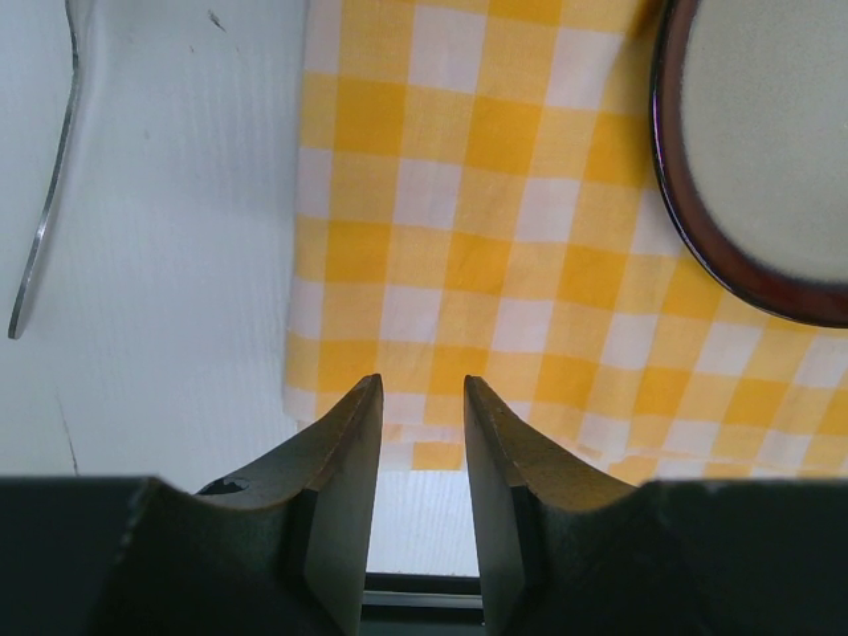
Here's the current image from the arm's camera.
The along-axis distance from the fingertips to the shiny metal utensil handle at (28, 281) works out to three inches.
